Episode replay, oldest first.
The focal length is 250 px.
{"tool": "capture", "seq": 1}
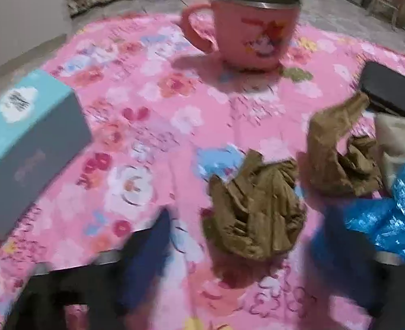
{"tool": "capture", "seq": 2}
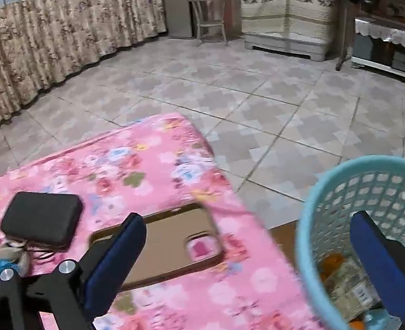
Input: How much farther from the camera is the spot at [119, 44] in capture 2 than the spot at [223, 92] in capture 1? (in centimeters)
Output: 220.8 cm
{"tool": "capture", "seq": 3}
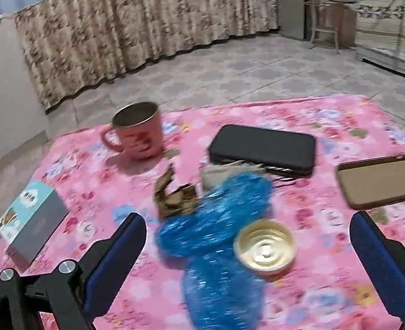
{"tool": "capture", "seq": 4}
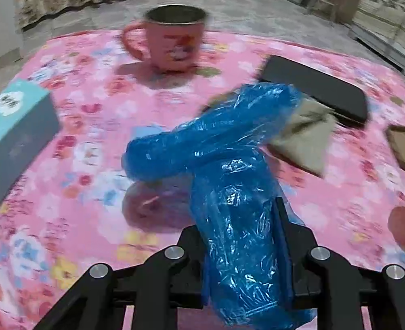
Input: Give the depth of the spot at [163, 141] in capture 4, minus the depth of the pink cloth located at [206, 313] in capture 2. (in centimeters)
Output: -5.8 cm
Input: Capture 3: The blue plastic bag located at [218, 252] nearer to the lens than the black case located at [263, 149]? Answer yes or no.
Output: Yes
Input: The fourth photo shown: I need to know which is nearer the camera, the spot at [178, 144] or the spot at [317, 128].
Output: The spot at [178, 144]
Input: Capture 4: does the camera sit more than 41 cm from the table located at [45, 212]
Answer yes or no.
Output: No
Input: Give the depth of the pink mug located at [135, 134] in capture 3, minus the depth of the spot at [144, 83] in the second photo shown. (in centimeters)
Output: -138.5 cm
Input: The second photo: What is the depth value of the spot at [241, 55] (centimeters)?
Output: 192.4 cm
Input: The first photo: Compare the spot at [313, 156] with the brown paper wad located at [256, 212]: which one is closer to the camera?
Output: The brown paper wad located at [256, 212]
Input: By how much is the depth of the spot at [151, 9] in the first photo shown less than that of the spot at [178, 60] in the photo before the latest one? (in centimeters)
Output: 79.2 cm
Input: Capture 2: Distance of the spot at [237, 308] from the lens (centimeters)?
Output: 19.7 cm
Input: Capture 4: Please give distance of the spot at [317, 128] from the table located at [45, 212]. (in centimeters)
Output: 26.4 cm
